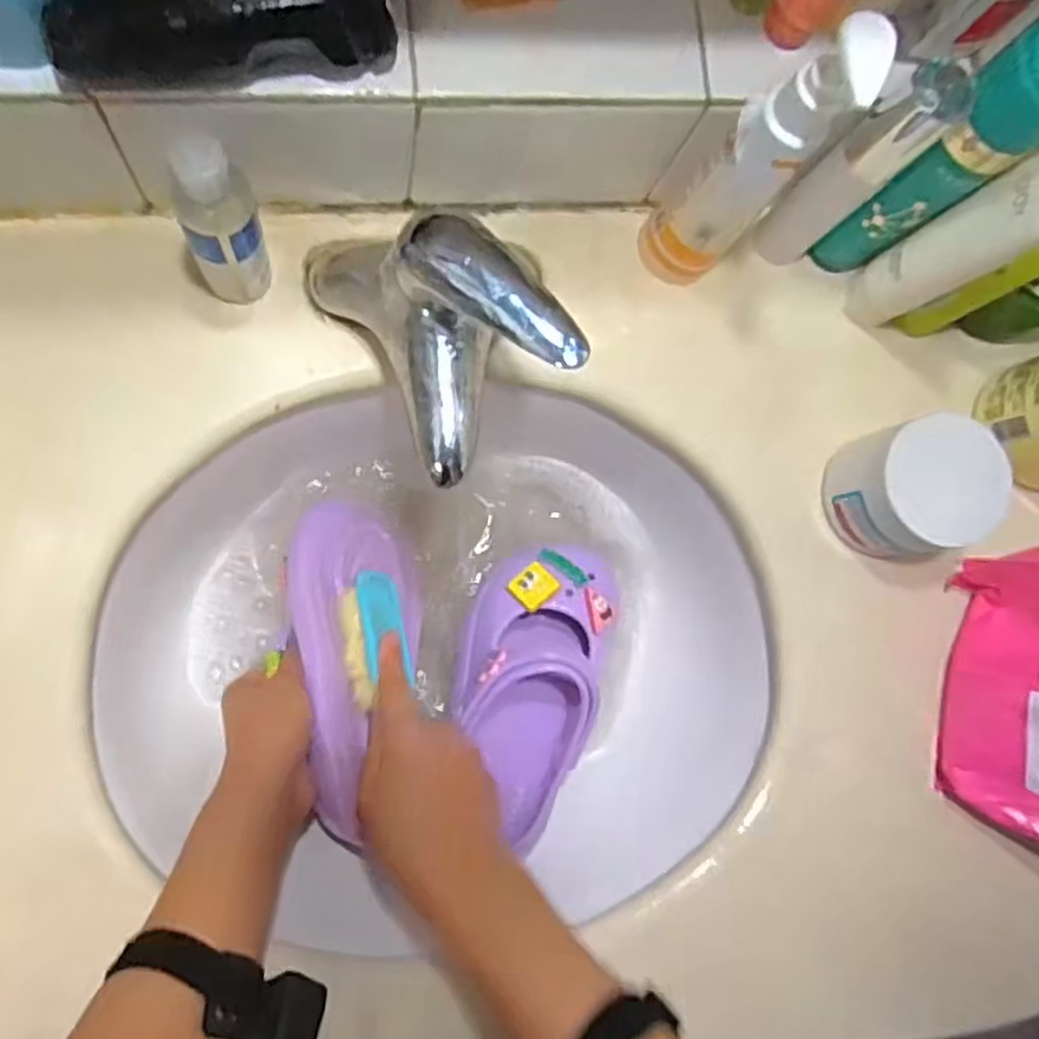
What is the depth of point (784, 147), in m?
0.380
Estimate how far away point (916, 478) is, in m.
0.428
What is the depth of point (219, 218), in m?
0.378
